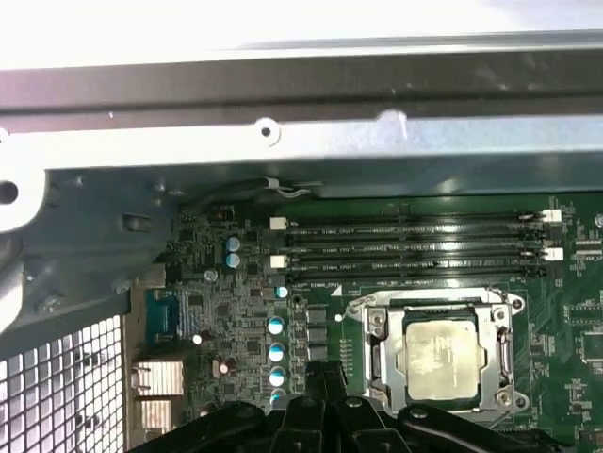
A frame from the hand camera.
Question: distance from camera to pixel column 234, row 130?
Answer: That's 0.068 m.

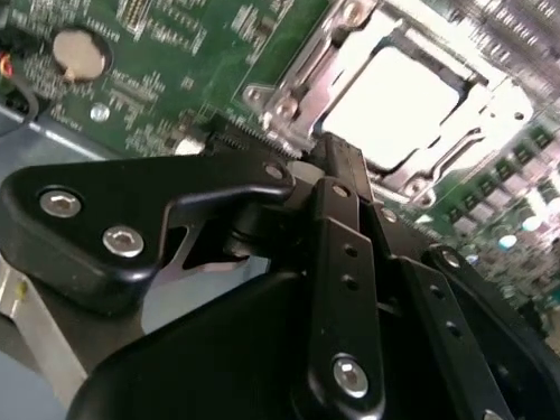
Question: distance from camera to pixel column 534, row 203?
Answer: That's 0.201 m.

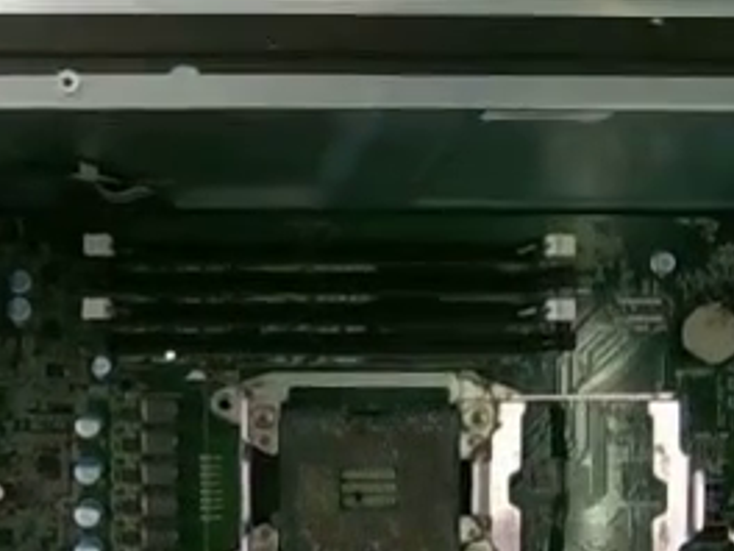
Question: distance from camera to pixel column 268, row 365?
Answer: That's 0.361 m.

